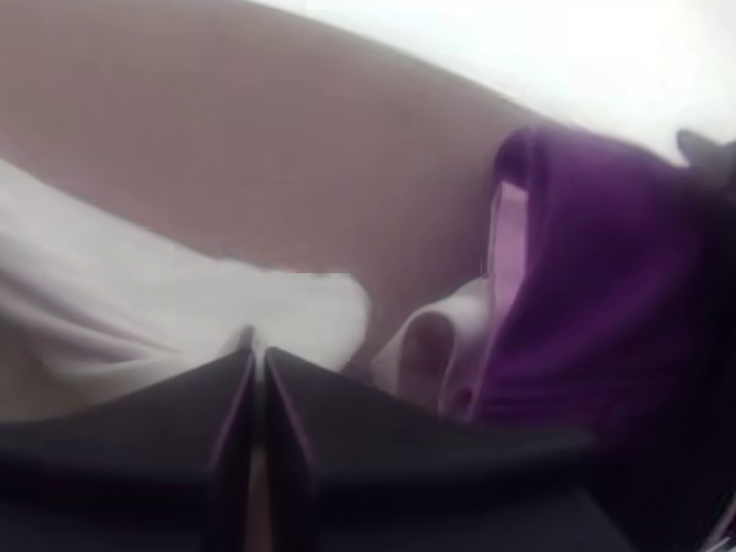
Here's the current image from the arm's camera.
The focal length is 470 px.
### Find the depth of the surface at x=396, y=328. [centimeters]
23.4cm

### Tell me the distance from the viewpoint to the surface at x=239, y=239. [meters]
0.216m

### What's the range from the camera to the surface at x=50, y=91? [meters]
0.193m

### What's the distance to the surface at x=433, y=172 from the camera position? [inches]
9.7in

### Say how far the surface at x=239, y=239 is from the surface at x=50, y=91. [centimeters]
13.3cm

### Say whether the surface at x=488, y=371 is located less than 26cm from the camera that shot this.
yep

